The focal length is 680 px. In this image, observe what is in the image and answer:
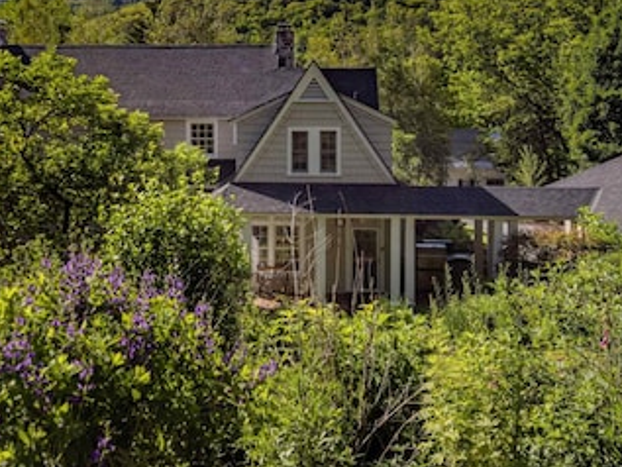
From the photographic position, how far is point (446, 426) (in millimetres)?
4100

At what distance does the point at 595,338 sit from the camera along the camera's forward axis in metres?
6.10

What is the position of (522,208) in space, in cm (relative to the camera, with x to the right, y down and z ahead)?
(499, -59, 1584)

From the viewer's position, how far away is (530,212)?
15.7 metres

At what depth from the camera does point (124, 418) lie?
2889 millimetres

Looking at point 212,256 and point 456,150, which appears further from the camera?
point 456,150

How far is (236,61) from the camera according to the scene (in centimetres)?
2477

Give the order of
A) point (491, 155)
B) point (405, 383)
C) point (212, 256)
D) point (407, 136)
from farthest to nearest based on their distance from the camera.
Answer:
point (491, 155) → point (407, 136) → point (212, 256) → point (405, 383)

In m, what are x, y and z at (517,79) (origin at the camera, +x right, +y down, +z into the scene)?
(9.57, -7.17, 31.06)

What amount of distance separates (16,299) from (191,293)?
3.88 meters

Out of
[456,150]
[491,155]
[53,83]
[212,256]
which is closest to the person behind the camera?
[212,256]

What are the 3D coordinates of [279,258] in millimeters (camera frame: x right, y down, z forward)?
(-809, 620, 17609)

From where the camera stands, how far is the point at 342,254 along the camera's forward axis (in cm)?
1822

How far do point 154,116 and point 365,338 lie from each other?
19407 millimetres

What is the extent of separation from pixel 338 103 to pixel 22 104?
32.8 ft

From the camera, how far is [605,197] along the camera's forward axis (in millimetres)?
16830

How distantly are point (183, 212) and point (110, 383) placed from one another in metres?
4.12

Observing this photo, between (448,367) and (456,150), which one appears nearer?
(448,367)

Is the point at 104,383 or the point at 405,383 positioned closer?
the point at 104,383

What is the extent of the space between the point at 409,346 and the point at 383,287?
12385 millimetres

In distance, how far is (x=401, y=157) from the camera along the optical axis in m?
28.5

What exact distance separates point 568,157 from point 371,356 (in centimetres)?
2703

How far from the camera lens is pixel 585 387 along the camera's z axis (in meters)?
4.29
